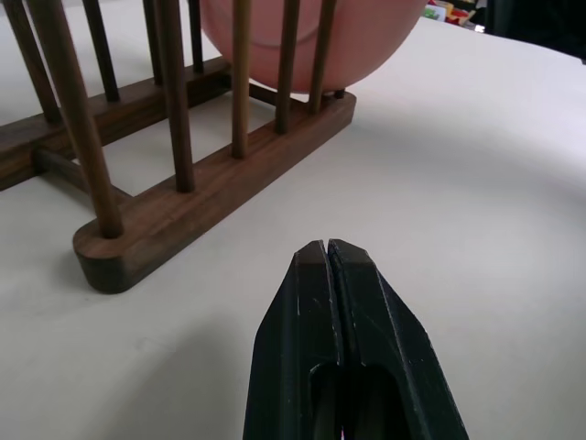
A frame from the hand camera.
<question>I'm wondering how far the point at column 37, row 162 is from the point at column 45, row 167. Answer in cm.</question>
<answer>0.5 cm</answer>
<question>Quick one: depth of the point at column 37, row 162? Answer in cm.</question>
<answer>18.7 cm</answer>
<question>the camera and the point at column 293, row 129 less than 10 cm apart?</question>
<answer>no</answer>
<question>For the log: distance between the point at column 226, row 276 and the point at column 227, row 256? Answer in cm.</question>
<answer>1.2 cm</answer>
<question>Checking: how far is the point at column 257, row 232 from the point at column 117, row 239? Answer in cm.</question>
<answer>6.6 cm</answer>
<question>What's the camera depth reading for the point at column 45, row 167? Answer in cm.</question>
<answer>18.7 cm</answer>
